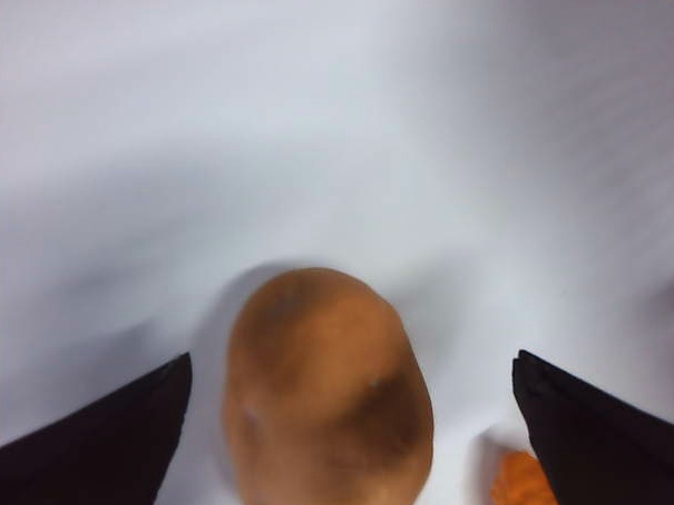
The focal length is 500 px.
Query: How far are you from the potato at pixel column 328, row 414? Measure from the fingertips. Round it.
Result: 3 cm
